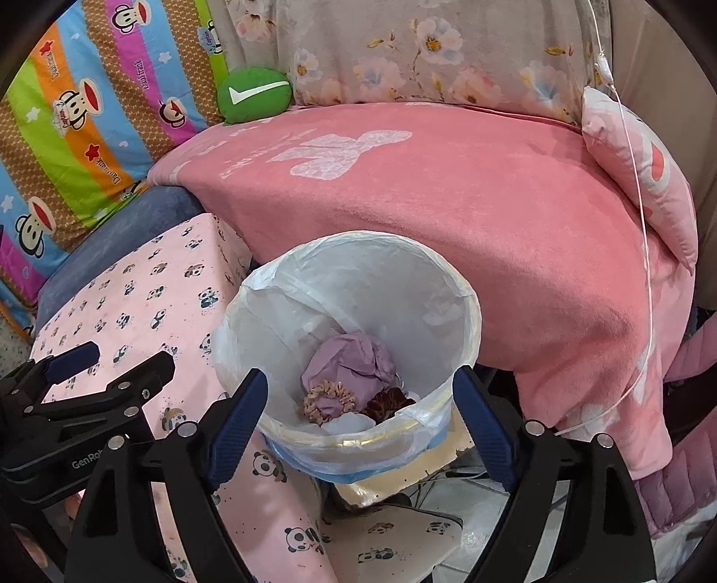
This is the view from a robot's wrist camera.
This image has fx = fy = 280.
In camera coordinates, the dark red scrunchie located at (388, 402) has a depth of 366mm.
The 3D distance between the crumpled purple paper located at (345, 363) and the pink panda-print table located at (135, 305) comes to 347mm.
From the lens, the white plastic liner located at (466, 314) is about 237mm away.
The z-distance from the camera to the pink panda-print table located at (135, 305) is 328mm.
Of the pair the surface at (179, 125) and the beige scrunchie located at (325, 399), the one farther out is the surface at (179, 125).
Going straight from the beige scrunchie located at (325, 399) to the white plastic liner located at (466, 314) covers 229mm.
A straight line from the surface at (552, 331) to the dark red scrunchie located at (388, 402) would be 233mm long.
